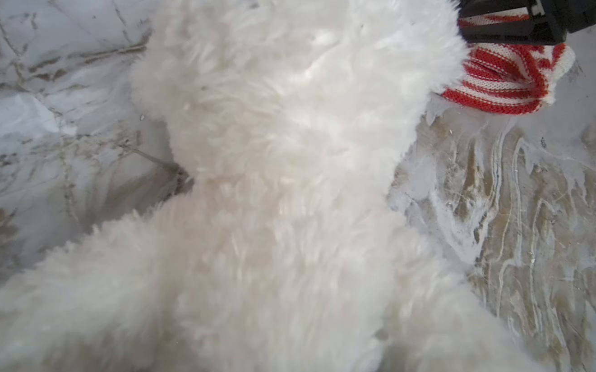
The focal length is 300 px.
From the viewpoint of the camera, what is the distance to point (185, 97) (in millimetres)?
88

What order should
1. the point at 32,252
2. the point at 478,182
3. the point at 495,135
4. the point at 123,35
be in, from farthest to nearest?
1. the point at 495,135
2. the point at 478,182
3. the point at 123,35
4. the point at 32,252

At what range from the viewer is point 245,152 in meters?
0.086

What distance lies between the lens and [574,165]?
277 mm

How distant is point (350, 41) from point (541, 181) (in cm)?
25.3

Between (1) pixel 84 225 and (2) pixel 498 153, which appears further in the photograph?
(2) pixel 498 153

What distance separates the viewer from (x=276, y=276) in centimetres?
7.3

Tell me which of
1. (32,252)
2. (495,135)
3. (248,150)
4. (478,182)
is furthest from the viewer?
(495,135)

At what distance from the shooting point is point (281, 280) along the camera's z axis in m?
0.072

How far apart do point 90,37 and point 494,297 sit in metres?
0.296

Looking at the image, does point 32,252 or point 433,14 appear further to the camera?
point 32,252

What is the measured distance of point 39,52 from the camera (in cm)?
16.1

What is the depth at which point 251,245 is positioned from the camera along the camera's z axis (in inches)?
3.00

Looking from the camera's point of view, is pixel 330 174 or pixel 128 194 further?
pixel 128 194

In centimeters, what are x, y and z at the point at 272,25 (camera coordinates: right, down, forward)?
(-0.7, -3.9, 7.9)

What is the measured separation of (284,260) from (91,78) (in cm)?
16.4

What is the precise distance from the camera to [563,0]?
18.3 cm

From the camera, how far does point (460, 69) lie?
0.107 meters

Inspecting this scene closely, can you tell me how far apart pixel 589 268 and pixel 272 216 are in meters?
0.287

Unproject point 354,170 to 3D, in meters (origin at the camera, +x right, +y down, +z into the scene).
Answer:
(0.016, -0.004, 0.091)

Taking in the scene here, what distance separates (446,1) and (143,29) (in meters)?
0.171

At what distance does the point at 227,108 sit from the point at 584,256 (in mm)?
298

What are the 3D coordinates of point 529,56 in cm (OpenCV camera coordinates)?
(17.8, -9.4, 24.5)
